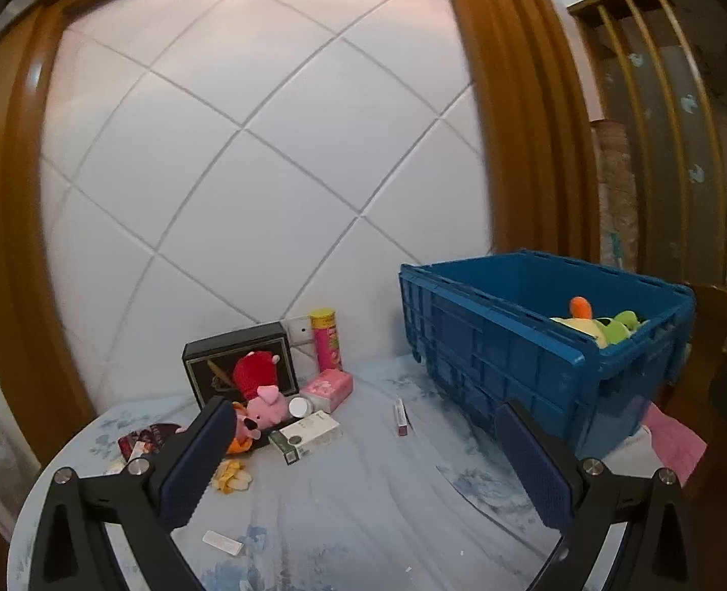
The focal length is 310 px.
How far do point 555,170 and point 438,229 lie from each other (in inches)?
18.57

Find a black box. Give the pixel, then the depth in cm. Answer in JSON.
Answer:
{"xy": [203, 376], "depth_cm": 68.3}

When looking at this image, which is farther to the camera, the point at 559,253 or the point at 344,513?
the point at 559,253

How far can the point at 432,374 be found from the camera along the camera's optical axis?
0.663 metres

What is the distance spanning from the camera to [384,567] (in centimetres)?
30.7

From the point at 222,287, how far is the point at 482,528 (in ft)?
2.709

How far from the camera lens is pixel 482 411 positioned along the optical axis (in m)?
0.463

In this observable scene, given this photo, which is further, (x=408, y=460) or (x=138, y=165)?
(x=138, y=165)

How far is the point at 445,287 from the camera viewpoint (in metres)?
0.559

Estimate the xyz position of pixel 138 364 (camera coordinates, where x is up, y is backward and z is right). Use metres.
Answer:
(-0.208, -0.780, -0.707)

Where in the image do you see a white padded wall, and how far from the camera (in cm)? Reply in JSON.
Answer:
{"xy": [262, 169], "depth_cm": 77.0}

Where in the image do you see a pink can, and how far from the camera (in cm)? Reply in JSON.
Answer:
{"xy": [325, 340], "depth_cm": 79.6}

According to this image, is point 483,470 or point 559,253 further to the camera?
point 559,253

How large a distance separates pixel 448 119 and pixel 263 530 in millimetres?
1141

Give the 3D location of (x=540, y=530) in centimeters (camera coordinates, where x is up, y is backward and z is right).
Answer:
(-34.4, -30.7, 26.6)

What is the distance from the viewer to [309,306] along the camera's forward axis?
887mm

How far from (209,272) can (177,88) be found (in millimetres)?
573

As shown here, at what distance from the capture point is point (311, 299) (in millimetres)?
884

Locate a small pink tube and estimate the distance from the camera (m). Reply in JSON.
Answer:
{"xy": [401, 418], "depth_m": 0.626}

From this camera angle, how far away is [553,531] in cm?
29.7

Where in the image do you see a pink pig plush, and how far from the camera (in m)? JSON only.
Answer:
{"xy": [262, 411], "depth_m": 0.628}

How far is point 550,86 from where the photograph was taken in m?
0.750

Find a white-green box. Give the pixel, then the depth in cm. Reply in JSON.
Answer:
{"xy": [305, 434], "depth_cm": 58.6}
